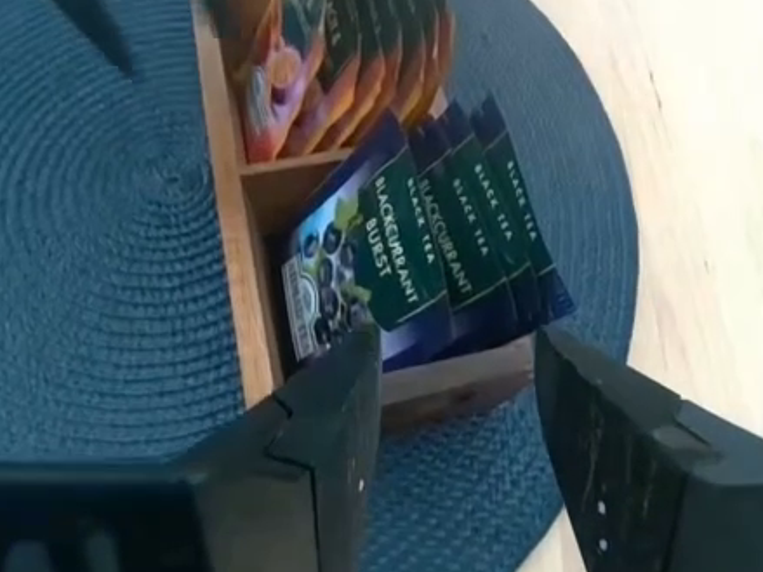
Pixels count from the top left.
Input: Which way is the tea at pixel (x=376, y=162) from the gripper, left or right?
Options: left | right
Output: left
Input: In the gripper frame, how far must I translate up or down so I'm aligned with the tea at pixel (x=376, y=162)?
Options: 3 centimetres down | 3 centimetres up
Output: 3 centimetres up
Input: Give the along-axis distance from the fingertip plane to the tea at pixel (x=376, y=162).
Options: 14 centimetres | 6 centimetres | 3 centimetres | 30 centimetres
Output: 6 centimetres
